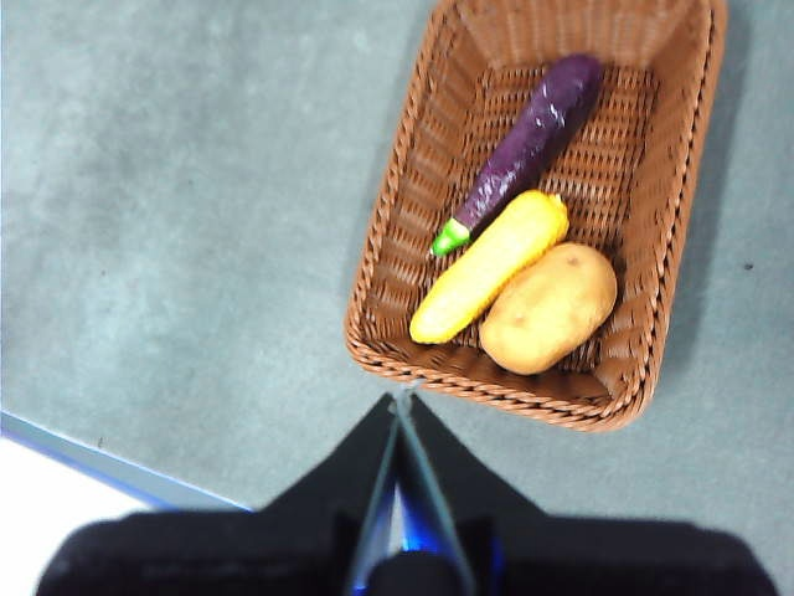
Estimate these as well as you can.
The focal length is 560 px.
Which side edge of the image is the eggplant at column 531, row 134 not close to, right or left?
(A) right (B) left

(B) left

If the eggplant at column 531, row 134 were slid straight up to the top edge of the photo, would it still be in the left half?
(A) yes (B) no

(B) no

